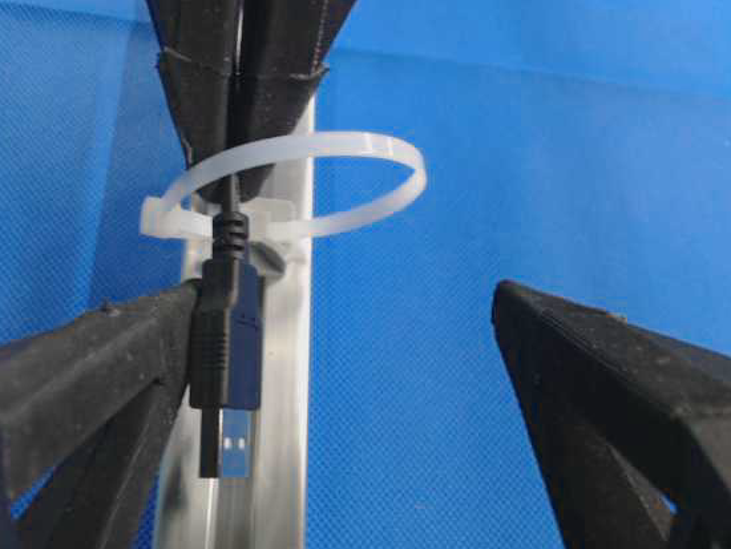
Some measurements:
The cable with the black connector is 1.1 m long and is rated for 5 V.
[request] Camera-wise, the surface at [435, 117] or the surface at [246, 152], which is closer?
[reply] The surface at [246, 152]
[request] distance between the spot @ [226, 342] and the surface at [246, 152] (millimetres)? Roughly is fine. Write numbers in words.
[reply] Thirty-five millimetres
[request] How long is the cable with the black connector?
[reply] The cable is 1.1 m long.
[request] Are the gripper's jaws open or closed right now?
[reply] The gripper is open, with a wide gap between its two dark fingers.
[request] From the camera, how far is the surface at [675, 13] (millimetres)? Roughly is fine. Write numbers in words.
[reply] Three hundred eight millimetres
[request] The spot @ [226, 342]: less than 400 millimetres from camera?
[reply] Yep
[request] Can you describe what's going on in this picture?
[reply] A black USB connector hangs in front of a silver metal bar, with a looped white plastic tie beside it. Dark gripper fingers reach in from the lower left and lower right, and more dark parts come in from the top. Behind everything is a bright blue textured surface.
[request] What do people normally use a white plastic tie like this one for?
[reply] It is normally used to bundle cables or fasten things together.
